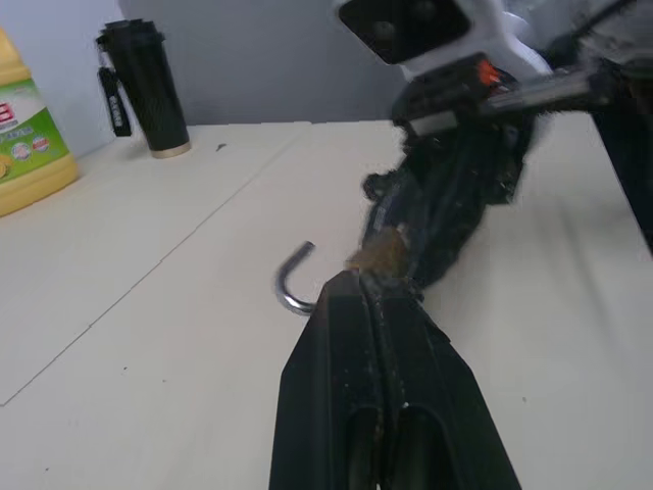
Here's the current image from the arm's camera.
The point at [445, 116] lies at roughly 16.5cm from the camera.
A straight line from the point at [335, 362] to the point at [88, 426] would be 21.9cm long.
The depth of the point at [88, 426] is 21.9cm.
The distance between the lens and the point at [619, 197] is 31.3cm.
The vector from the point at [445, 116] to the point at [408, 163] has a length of 2.5cm.
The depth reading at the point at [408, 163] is 17.7cm.
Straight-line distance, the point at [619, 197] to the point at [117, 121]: 58.0cm.
